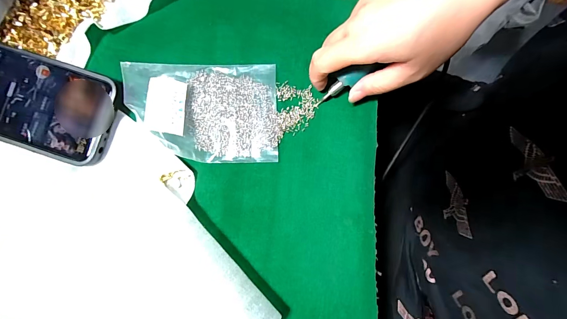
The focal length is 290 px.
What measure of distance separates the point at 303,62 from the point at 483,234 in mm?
200

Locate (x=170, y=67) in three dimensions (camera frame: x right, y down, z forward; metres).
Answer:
(-0.103, -0.084, 0.266)

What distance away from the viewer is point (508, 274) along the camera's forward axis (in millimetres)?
176

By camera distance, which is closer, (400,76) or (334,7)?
(400,76)

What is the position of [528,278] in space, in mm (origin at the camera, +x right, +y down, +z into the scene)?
(138, 67, 164)

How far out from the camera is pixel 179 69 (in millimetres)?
268

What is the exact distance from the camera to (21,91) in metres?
0.247

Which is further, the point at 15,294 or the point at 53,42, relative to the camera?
the point at 53,42

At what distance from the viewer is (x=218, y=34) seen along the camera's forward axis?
0.282m

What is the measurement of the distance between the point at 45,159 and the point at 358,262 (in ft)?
0.910

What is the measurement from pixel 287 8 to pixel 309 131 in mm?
126

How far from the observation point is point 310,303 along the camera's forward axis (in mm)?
240

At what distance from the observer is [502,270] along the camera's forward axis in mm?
180

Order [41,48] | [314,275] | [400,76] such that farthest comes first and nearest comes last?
[41,48] → [314,275] → [400,76]

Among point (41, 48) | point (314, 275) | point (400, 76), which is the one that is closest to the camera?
point (400, 76)

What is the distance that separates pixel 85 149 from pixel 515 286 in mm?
325

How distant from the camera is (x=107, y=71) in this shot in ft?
0.896

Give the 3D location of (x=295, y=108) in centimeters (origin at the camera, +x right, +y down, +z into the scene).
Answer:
(1.1, -4.7, 26.7)

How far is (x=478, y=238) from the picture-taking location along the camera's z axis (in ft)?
0.656

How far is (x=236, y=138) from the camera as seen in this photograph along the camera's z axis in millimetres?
259

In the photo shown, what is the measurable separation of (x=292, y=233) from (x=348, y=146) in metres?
0.092

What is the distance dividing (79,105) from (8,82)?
0.062m
